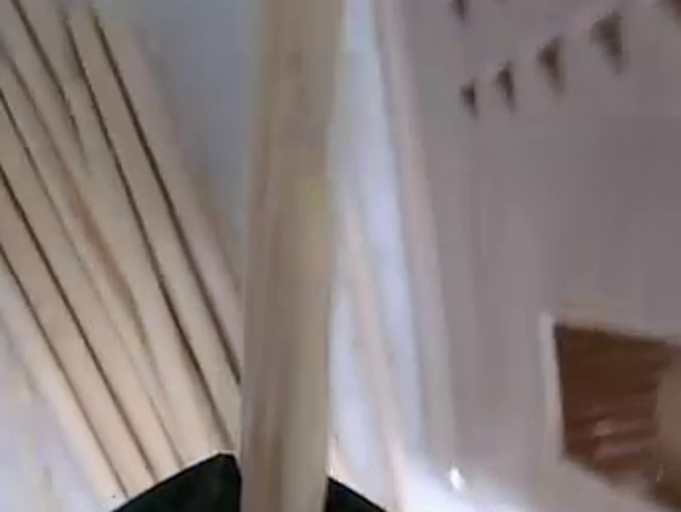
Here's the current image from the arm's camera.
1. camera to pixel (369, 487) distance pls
about 8.2 inches
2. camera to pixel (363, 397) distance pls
about 8.1 inches
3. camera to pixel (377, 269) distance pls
about 8.1 inches
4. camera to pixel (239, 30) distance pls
about 8.0 inches
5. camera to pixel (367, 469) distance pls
about 8.2 inches
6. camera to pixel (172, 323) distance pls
about 7.6 inches
